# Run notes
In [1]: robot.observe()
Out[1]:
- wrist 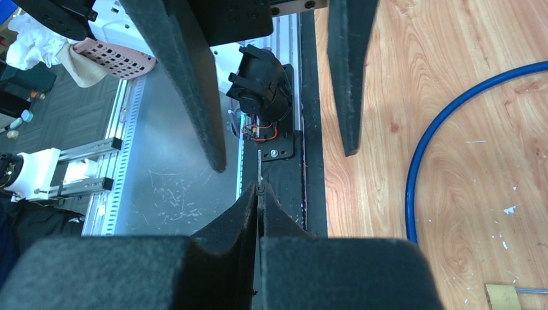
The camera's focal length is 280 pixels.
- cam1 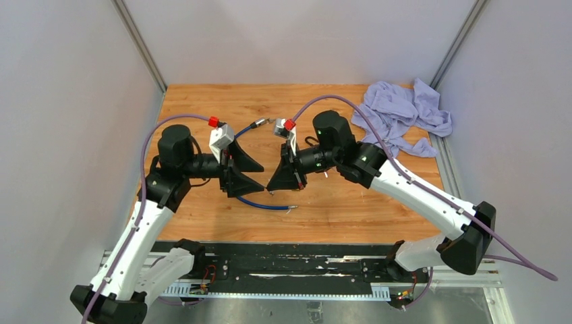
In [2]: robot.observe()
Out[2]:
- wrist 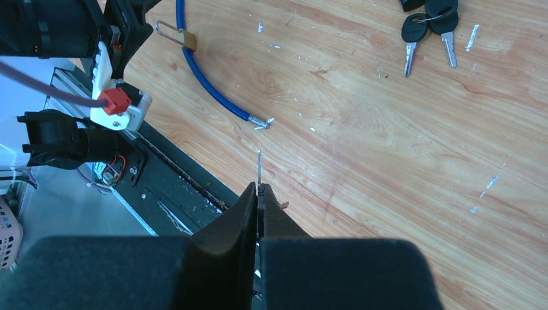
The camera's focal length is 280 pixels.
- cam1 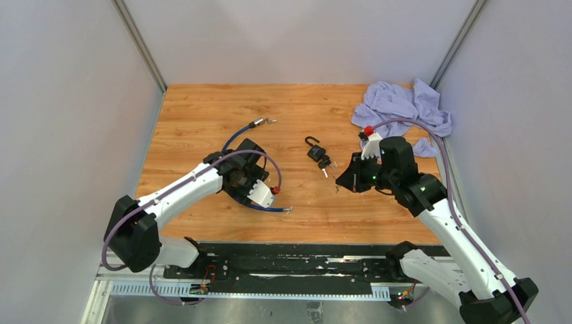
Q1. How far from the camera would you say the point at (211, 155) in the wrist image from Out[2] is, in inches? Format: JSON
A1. {"estimate_in": 17.1}

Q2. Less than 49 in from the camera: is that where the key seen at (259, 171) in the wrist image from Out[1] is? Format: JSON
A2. {"estimate": true}

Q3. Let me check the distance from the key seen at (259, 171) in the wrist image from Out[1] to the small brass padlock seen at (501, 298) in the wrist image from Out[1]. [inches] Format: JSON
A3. {"estimate_in": 14.5}

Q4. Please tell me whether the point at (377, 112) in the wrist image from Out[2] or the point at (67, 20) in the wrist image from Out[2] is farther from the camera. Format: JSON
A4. {"estimate": "point at (377, 112) in the wrist image from Out[2]"}

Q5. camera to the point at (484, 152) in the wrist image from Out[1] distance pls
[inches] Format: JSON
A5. {"estimate_in": 14.3}

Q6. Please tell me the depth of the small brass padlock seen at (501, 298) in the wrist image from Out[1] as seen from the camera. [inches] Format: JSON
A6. {"estimate_in": 12.1}

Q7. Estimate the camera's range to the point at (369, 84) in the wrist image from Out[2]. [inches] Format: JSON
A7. {"estimate_in": 12.6}

